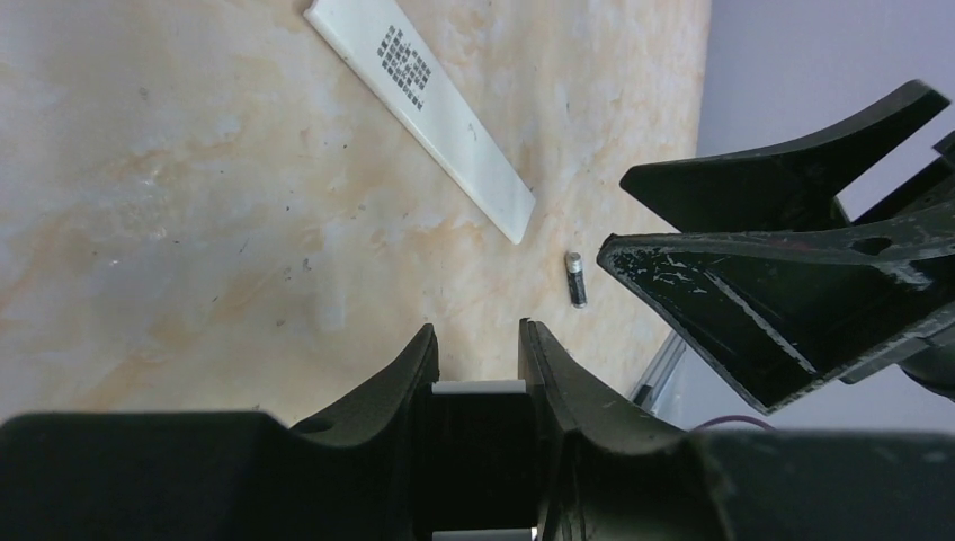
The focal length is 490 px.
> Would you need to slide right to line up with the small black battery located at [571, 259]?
Yes.
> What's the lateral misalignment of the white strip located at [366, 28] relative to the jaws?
3.8cm left.
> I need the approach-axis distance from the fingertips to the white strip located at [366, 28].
7.5cm.
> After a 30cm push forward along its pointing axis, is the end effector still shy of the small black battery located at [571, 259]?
No.
